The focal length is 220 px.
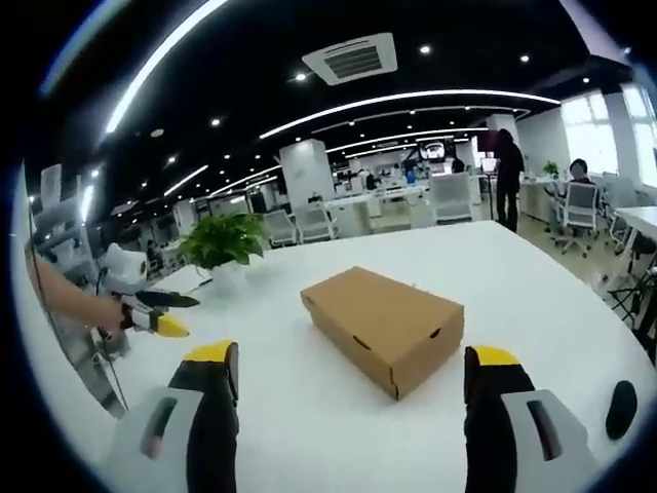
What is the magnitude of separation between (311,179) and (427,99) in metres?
3.48

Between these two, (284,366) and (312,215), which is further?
(312,215)

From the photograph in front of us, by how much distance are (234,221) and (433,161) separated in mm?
3129

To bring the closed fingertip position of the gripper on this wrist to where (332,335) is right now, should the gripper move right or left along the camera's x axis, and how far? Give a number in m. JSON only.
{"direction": "left", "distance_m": 0.034}

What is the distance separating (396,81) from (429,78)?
0.59m

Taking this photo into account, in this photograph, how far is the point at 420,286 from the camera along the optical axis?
552 mm

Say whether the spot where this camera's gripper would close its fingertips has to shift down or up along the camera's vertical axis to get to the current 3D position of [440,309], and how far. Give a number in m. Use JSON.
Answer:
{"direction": "down", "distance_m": 0.033}

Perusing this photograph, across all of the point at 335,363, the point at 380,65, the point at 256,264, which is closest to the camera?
the point at 335,363

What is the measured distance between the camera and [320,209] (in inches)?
117.12

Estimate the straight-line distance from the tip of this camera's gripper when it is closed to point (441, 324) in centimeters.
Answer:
18.7

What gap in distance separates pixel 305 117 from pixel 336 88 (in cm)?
94.5

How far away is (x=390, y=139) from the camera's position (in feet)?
17.87

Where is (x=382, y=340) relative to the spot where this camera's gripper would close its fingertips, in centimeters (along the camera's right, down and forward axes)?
(3.8, 6.3, 13.6)

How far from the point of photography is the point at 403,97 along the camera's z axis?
3238 mm

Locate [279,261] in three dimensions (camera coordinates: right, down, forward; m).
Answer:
(-0.325, 0.057, 1.057)

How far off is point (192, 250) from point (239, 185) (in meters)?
5.92

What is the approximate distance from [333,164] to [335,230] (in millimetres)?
3370

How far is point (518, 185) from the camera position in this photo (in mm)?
2184

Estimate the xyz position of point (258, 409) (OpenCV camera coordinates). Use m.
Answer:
(-0.143, 0.263, 0.265)

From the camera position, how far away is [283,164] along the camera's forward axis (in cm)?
523.6

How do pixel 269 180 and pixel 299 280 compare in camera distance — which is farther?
pixel 269 180

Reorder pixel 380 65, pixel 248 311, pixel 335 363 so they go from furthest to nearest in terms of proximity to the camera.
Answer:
1. pixel 380 65
2. pixel 248 311
3. pixel 335 363

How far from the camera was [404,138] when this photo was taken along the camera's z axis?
5415 mm

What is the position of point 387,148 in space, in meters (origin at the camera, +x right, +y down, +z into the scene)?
(1.189, -2.811, 5.449)

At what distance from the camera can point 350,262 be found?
83.3cm

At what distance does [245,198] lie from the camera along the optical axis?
5.69m

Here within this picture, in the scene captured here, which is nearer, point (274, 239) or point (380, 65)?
point (380, 65)
